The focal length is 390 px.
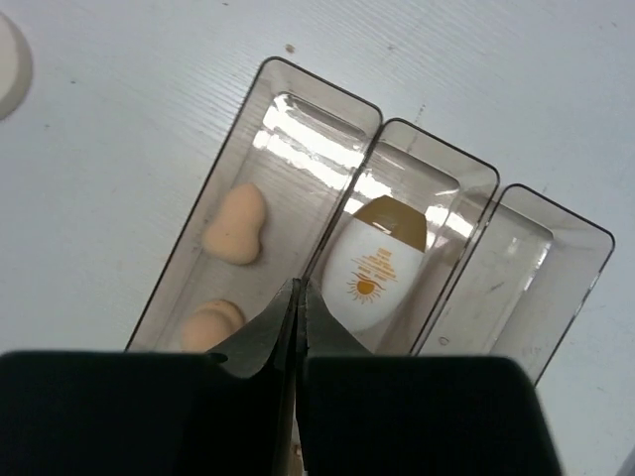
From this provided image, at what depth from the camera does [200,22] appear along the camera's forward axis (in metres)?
0.276

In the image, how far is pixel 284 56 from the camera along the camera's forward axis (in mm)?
279

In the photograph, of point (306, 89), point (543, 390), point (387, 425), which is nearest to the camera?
point (387, 425)

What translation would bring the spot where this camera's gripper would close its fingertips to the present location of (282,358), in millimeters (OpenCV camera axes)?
(-1, 7, -69)

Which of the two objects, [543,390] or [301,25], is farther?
[543,390]

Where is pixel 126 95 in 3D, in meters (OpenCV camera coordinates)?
(-0.139, -0.108, 0.280)

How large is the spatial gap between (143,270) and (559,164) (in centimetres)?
32.1

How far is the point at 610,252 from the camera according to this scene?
0.776 feet

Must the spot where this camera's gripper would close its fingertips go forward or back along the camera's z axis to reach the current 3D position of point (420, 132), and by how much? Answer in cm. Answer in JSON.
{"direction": "forward", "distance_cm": 8.0}

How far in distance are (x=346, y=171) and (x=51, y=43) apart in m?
0.232

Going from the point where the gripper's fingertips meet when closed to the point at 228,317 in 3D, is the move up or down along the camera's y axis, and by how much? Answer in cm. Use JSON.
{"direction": "down", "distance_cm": 3.6}

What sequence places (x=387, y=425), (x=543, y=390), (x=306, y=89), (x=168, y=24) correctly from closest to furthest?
(x=387, y=425) → (x=306, y=89) → (x=168, y=24) → (x=543, y=390)

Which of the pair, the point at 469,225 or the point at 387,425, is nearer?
the point at 387,425

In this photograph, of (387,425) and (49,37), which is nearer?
(387,425)

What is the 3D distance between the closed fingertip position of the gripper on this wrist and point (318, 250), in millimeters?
141

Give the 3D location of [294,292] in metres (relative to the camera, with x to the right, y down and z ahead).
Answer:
(-0.008, 0.016, 0.129)

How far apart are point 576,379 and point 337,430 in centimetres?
35.0

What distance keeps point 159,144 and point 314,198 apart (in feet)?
0.395

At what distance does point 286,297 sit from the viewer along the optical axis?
0.121m

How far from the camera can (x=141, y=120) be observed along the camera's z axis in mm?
282

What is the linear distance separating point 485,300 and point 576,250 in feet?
0.250

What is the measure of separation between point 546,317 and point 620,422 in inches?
4.20

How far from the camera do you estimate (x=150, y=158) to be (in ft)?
0.932

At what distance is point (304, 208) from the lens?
0.288 m

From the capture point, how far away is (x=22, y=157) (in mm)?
283

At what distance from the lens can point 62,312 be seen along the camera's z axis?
0.293 meters

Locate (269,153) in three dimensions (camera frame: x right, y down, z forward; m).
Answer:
(-0.035, -0.066, 0.284)
